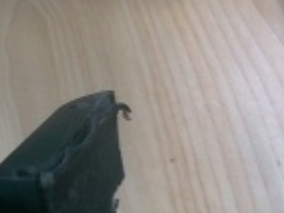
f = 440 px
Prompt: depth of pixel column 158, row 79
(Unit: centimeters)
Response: 21.8 cm

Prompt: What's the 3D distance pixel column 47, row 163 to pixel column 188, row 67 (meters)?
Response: 0.153 m

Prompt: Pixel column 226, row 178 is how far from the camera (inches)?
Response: 7.4 in

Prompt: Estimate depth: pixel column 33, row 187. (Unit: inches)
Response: 2.7 in

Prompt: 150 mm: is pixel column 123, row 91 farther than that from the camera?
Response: yes

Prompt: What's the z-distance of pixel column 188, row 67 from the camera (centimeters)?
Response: 21.8 cm

